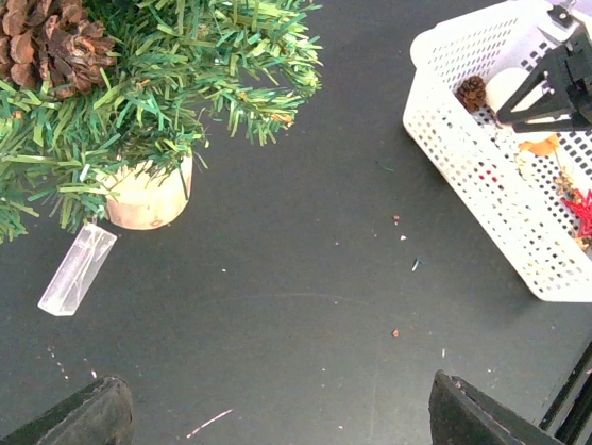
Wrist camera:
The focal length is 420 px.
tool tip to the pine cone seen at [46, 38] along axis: 4 in
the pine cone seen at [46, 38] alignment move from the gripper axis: left: 3 in; up: 3 in
